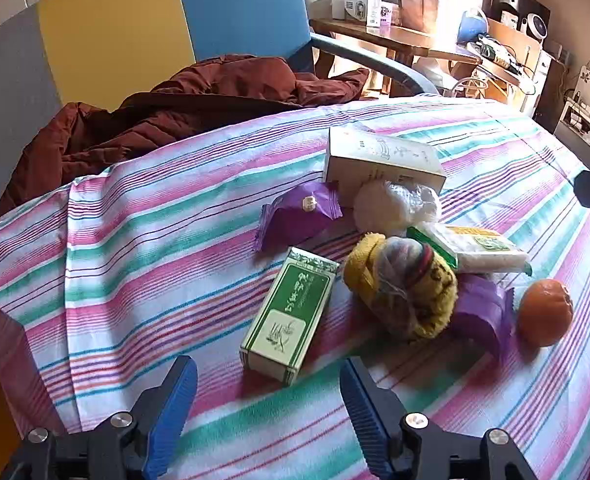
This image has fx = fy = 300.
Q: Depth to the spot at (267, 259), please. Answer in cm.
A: 21.1 centimeters.
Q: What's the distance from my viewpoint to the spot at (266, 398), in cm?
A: 14.6 centimeters.
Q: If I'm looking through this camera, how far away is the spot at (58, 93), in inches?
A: 21.0 inches.
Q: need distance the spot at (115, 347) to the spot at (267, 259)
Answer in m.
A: 0.125 meters.
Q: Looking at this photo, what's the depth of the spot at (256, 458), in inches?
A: 4.8 inches.
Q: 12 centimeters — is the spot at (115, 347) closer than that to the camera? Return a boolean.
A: False
